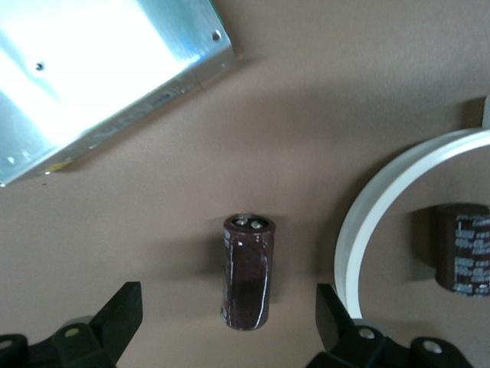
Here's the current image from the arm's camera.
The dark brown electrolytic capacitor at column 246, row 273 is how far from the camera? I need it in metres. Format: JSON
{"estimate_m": 0.165}

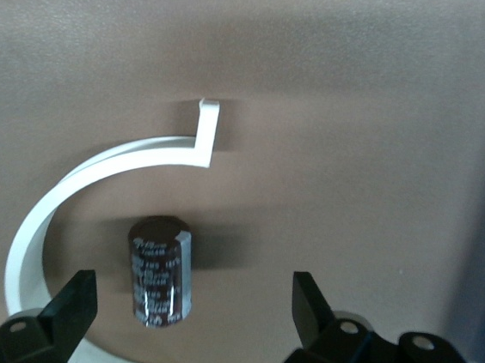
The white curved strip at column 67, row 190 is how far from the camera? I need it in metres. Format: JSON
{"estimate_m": 0.139}

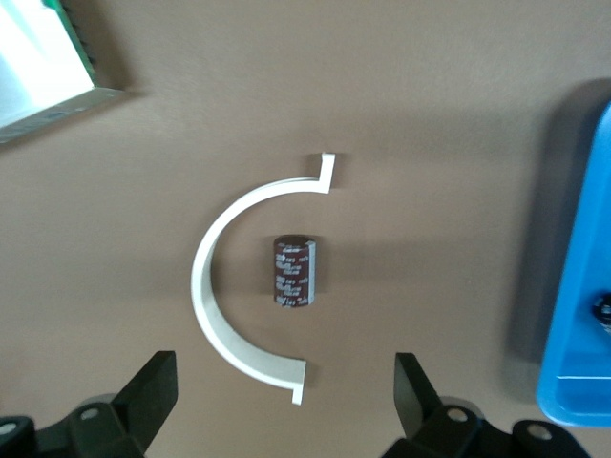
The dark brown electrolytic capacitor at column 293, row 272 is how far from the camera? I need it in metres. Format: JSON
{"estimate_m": 0.257}

